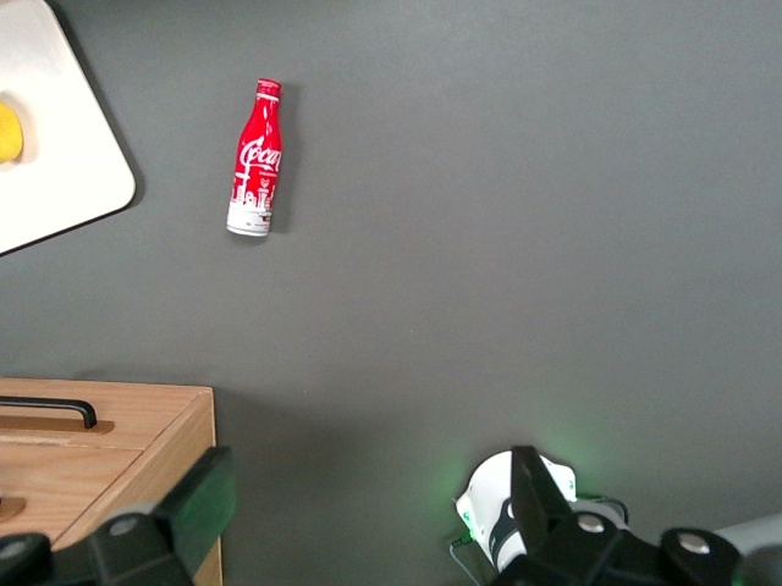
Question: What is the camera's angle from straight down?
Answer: around 14°

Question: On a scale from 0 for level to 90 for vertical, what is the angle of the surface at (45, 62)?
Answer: around 2°

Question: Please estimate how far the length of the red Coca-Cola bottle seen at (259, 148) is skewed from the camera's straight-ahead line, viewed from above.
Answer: around 14°

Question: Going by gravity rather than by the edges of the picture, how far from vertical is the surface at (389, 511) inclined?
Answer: around 90°

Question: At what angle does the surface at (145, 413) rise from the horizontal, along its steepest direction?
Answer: around 88°

